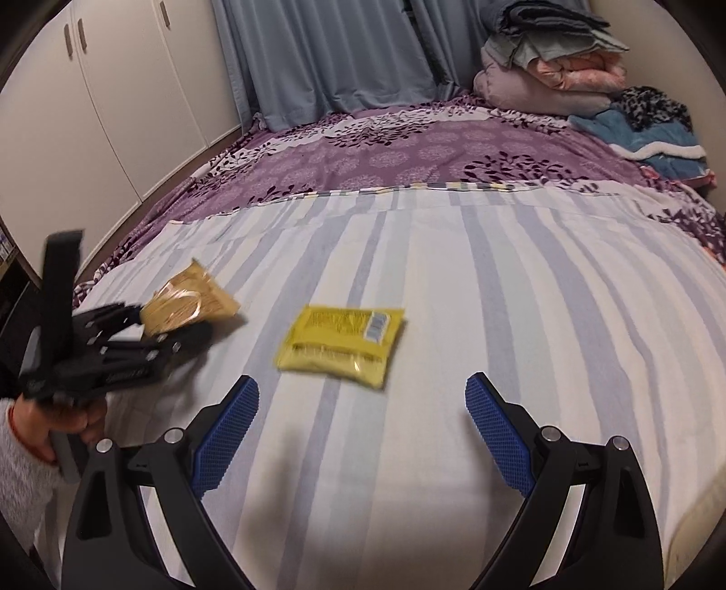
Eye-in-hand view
The yellow snack packet seen at x=340, y=344 — depth? Measure in mm. Tell me briefly.
Answer:
Maybe 166 mm.
Compute the depth of the surface at x=504, y=159 in camera coordinates. Measure in mm. Tell me briefly.
Answer:
About 521 mm from the camera.
What is the depth value of the surface at x=258, y=470? Measure in mm. Tell me briefly.
Answer:
131 mm, roughly.
The surface at x=589, y=285 vs the surface at x=413, y=477: is the first one farther from the camera? Write 1 for yes and 0 for no.
Answer:
1
